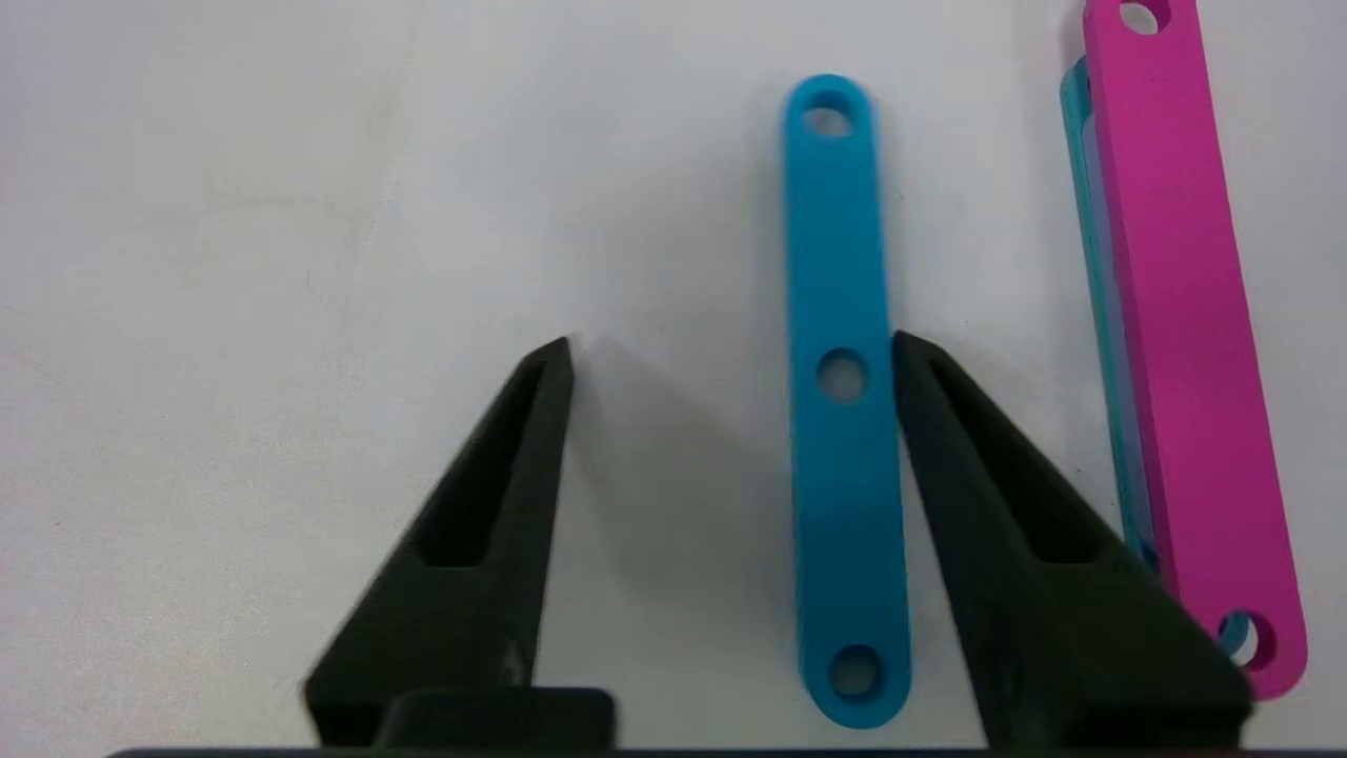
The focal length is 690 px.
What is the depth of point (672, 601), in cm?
12.2
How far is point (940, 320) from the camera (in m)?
0.131
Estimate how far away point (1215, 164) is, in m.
0.122
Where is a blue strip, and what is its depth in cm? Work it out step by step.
Position in the image: (845, 462)
Edge pixels: (791, 404), (895, 399)
Size in the image = √((895 - 791)² + (404 - 399)²) = 104 px
Real size ≈ 1.8 cm
Distance from the camera = focal length × real size / size in the image = 690 × 1.8 / 104 = 11.9 cm
